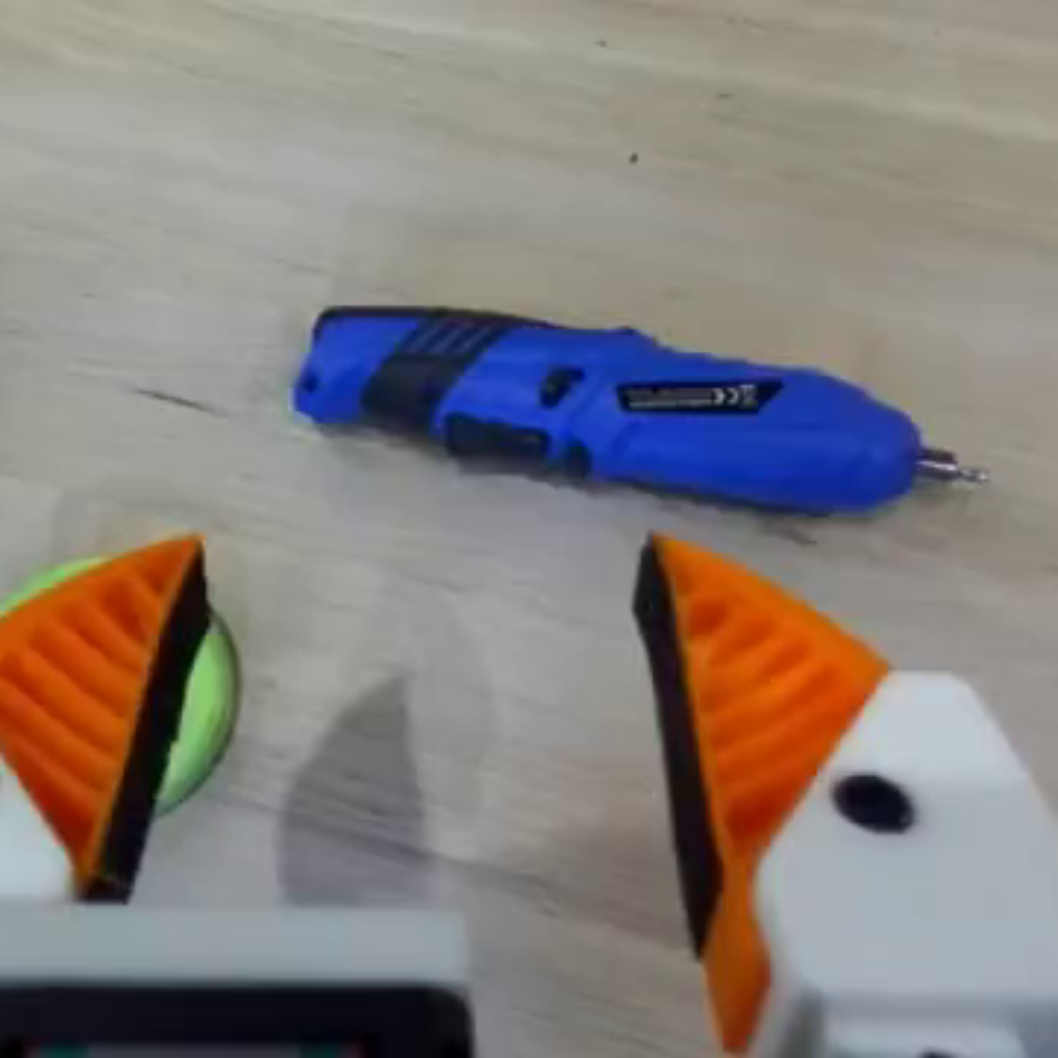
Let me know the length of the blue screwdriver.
224 mm.

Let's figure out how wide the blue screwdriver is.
Roughly 50 mm.

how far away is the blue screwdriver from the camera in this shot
Somewhere near 349 mm.

